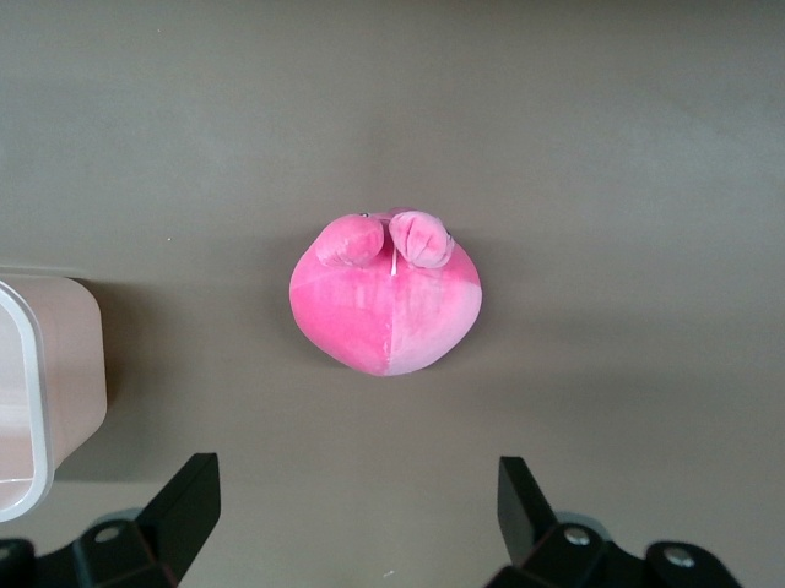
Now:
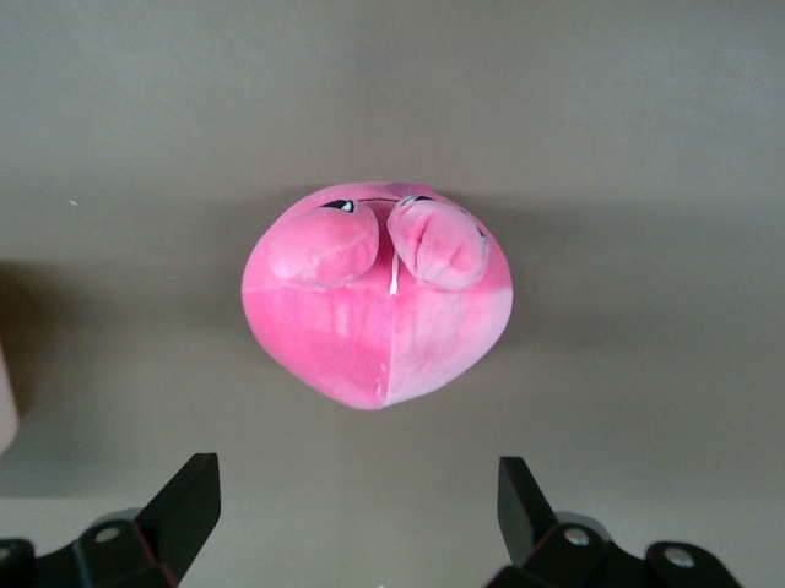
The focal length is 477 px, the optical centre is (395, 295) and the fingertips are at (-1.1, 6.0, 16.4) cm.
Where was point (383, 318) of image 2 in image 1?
[387, 291]
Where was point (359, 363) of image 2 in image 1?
[372, 326]
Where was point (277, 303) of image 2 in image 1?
[317, 289]
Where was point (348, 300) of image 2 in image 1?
[364, 282]
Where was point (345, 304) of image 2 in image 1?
[362, 285]
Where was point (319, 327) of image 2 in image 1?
[345, 303]
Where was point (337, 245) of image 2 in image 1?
[359, 232]
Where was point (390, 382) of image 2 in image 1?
[393, 340]
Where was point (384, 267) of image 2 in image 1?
[387, 259]
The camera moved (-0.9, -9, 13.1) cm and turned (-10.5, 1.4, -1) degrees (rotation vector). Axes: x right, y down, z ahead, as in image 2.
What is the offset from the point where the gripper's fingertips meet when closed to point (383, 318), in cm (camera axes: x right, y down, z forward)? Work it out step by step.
Match in image 1: (387, 291)
Lens distortion: small
With the camera's turn undone = (387, 291) rotated by (10.5, -1.4, 1) degrees = (376, 202)
Parallax in y = 202 - 318 = -116 px
Pixels from centre = 202 - 295 = -93 px
Depth = (focal length * move down - pixels from centre * move ahead) / parallax = (477 * (-9) - (-93) * 13.1) / (-116) = (-4293 - (-1218.3)) / (-116) = -3074.7 / (-116) = 26.5 cm
Right of the camera = (x - centre x) * depth / focal length = (383 - 395) * 26.5 / 477 = -0.7 cm
Down from the camera = (y - centre y) * depth / focal length = (318 - 295) * 26.5 / 477 = 1.3 cm
Offset = (right, down, depth) - fingertips = (-0.7, 1.3, 26.5) - (-1.1, 6.0, 16.4) = (0.4, -4.7, 10.1) cm
Would the fingertips close on that exact spot? no
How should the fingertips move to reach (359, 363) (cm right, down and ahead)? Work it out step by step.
Match in image 1: (372, 326)
Lens distortion: small
With the camera's turn undone = (372, 326) rotated by (10.5, -1.4, 1) degrees = (360, 238)
Parallax in y = 238 - 363 = -125 px
Pixels from centre = 238 - 295 = -57 px
Depth = (focal length * move down - pixels from centre * move ahead) / parallax = (477 * (-9) - (-57) * 13.1) / (-125) = (-4293 - (-746.7)) / (-125) = -3546.3 / (-125) = 28.4 cm
Right of the camera = (x - centre x) * depth / focal length = (359 - 395) * 28.4 / 477 = -2.1 cm
Down from the camera = (y - centre y) * depth / focal length = (363 - 295) * 28.4 / 477 = 4.0 cm
Offset = (right, down, depth) - fingertips = (-2.1, 4.0, 28.4) - (-1.1, 6.0, 16.4) = (-1.0, -2.0, 12.0) cm
Would the fingertips close on that exact spot? no
